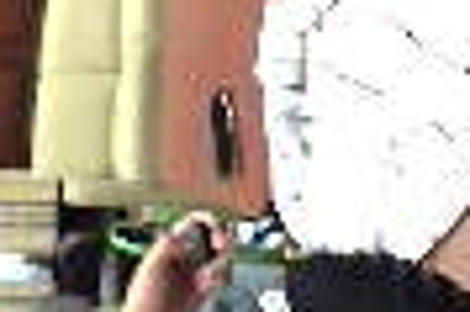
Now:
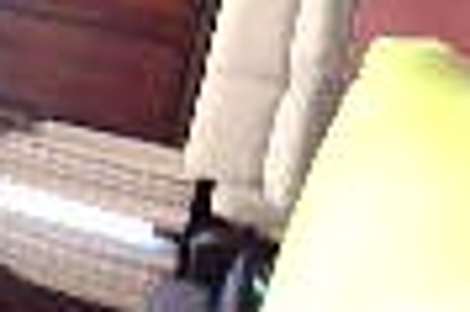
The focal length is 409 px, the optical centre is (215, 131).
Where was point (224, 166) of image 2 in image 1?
[73, 161]
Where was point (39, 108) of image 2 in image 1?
out of view
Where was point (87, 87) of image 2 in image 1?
out of view
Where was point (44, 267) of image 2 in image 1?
out of view
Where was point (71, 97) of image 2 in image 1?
out of view
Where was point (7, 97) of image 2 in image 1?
out of view
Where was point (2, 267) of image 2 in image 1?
out of view
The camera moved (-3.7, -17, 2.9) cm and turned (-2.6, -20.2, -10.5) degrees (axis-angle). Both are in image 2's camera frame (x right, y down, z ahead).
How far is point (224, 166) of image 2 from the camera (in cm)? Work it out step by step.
In image 1: (73, 161)
Lens distortion: too large to triangulate
Depth ≈ 205.2 cm
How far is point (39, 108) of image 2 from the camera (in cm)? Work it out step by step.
In image 1: out of view, so can't triangulate
Depth ≈ 373.9 cm
